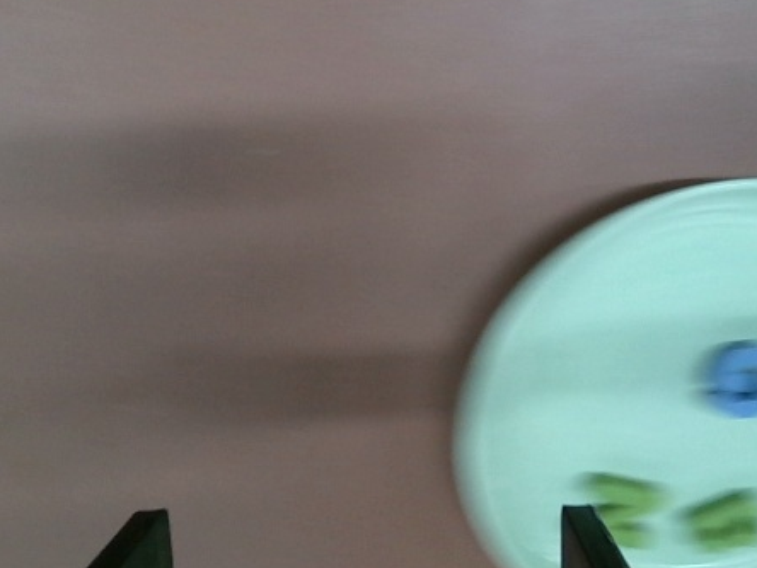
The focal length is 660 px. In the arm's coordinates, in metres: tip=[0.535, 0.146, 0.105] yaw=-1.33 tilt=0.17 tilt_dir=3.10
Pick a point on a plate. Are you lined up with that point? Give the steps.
Plate: at (611, 376)
Going straight down, the gripper lands at: (392, 351)
Offset right in the image ≈ 0.088 m
Offset up in the image ≈ -0.009 m
Image right, in the arm's axes = (cos(yaw), sin(yaw)) = (cos(-1.33), sin(-1.33)) = (0.238, -0.971)
Image up, in the arm's axes = (-sin(yaw), cos(yaw)) = (0.971, 0.238)
Move = offset right · image right + offset up · image up = 0.088 · (0.238, -0.971) + (-0.009) · (0.971, 0.238) = (0.012, -0.088) m
New position = tip + move = (0.535, 0.146) + (0.012, -0.088) = (0.547, 0.058) m
Length of the move = √(0.012² + (-0.088)²) = 0.089 m
Lined up (within 0.02 m)? 0.089 ≥ 0.02, so no
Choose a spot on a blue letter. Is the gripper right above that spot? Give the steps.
Blue letter: at (747, 376)
Going straight down, the gripper lands at: (392, 351)
Offset right in the image ≈ 0.142 m
Offset up in the image ≈ -0.009 m
Image right, in the arm's axes = (cos(yaw), sin(yaw)) = (cos(-1.33), sin(-1.33)) = (0.238, -0.971)
Image up, in the arm's axes = (-sin(yaw), cos(yaw)) = (0.971, 0.238)
Move = offset right · image right + offset up · image up = 0.142 · (0.238, -0.971) + (-0.009) · (0.971, 0.238) = (0.025, -0.140) m
New position = tip + move = (0.535, 0.146) + (0.025, -0.140) = (0.560, 0.006) m
Length of the move = √(0.025² + (-0.140)²) = 0.142 m
Lined up (within 0.02 m)? 0.142 ≥ 0.02, so no
